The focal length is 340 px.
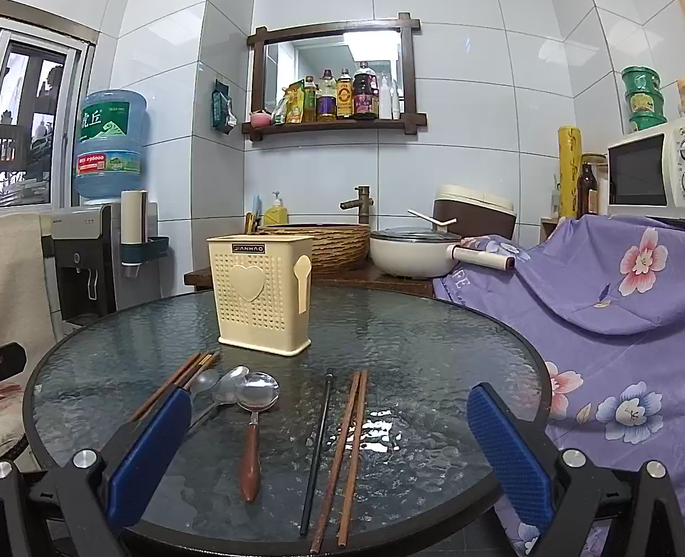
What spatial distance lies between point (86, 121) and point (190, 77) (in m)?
0.413

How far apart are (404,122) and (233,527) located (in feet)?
4.447

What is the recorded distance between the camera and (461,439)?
0.270m

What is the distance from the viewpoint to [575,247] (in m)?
0.872

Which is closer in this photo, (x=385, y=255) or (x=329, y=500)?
(x=329, y=500)

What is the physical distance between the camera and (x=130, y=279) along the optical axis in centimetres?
100.2

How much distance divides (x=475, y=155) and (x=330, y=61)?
75.0cm

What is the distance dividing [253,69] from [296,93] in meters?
0.302

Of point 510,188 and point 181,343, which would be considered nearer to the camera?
point 181,343

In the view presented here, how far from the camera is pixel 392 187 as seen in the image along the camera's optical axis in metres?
1.357

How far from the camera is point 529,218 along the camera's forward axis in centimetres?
126.7

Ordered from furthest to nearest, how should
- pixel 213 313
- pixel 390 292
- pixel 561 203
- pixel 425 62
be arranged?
pixel 425 62 → pixel 561 203 → pixel 390 292 → pixel 213 313

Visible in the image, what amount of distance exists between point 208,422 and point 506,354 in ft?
1.326

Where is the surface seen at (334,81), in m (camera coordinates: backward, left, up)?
(-1.247, 0.026, 0.809)

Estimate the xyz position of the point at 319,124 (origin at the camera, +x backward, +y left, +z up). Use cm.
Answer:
(-127.1, 8.6, 61.3)

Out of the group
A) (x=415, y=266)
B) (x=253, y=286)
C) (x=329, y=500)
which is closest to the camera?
(x=329, y=500)

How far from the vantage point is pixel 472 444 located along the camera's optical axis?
26.3cm

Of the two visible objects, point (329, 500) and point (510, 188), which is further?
point (510, 188)

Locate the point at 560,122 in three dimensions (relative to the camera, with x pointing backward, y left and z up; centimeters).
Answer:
(-115.5, -95.0, 67.6)

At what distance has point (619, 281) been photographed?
2.010ft

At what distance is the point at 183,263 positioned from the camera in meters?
1.139

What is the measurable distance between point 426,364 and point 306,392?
0.166 meters

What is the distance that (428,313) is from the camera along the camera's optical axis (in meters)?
0.667
